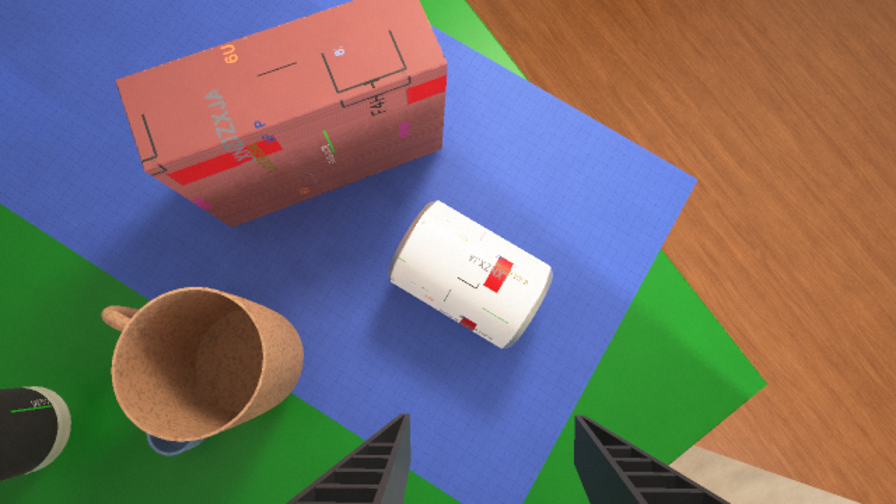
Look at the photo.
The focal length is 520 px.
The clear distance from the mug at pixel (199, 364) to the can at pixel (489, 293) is 8.5 centimeters.
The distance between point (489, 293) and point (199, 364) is 24.3 centimeters.
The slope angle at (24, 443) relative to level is 90 deg.
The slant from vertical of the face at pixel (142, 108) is 90 deg.
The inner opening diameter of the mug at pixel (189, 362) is 8.8 centimeters.
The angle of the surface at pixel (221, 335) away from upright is 90 deg.
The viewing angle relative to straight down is 11 deg.
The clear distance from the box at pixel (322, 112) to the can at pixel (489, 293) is 5.4 centimeters.
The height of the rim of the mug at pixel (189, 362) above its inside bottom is 10.7 centimeters.
